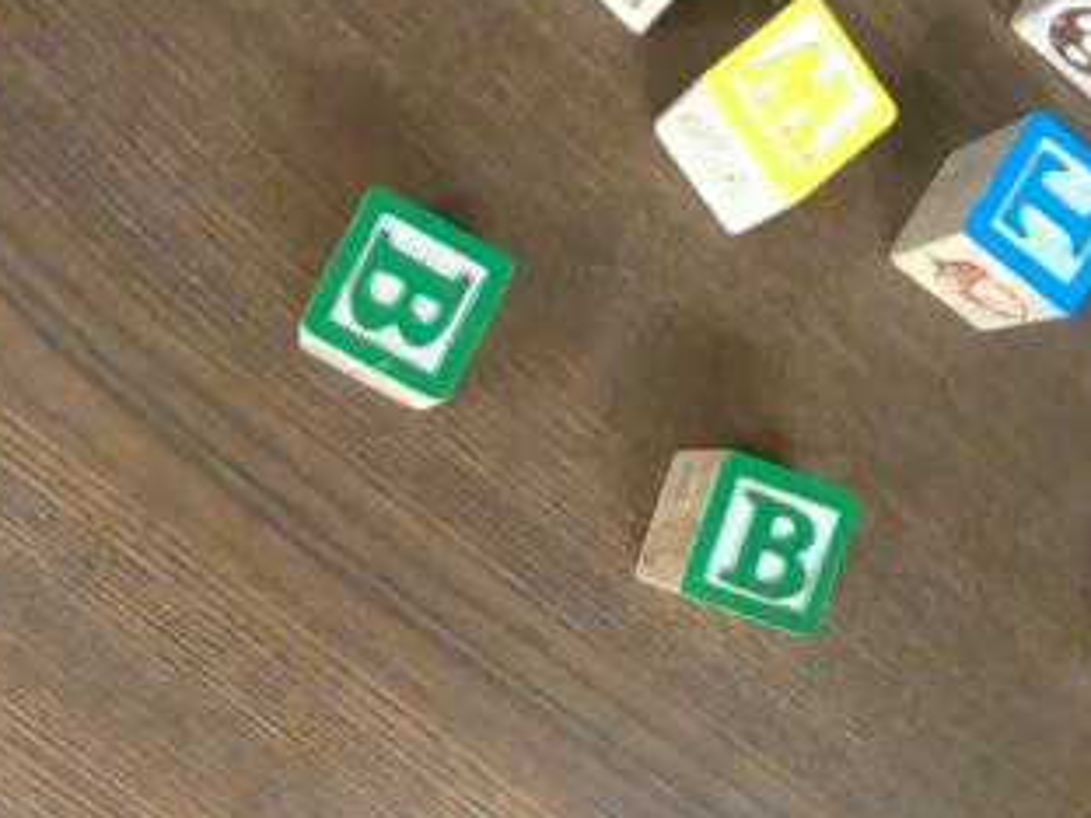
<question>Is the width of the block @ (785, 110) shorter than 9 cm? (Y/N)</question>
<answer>Y.</answer>
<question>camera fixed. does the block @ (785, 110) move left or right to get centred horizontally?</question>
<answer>left</answer>
